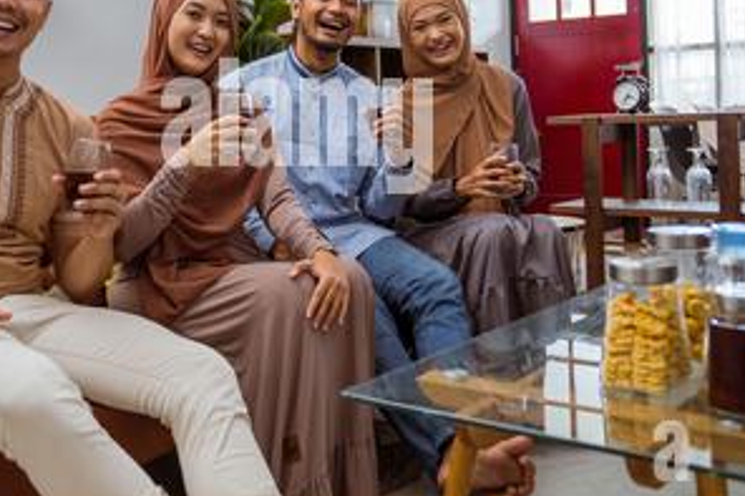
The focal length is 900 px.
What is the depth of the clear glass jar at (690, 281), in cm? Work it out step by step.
Endpoints: (698, 224), (692, 360)
Real size ≈ 21.1 cm
Size in pixels = sqrt((698 - 692)^2 + (360 - 224)^2) = 136 px
Distance = focal length * real size / size in pixels = 900 * 21.1 / 136 = 139.6 cm
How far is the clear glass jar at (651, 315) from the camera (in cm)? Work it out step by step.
Endpoints: (646, 254), (646, 395)
Real size ≈ 20.7 cm
Size in pixels = 395 - 254 = 141 px
Distance = focal length * real size / size in pixels = 900 * 20.7 / 141 = 132.1 cm
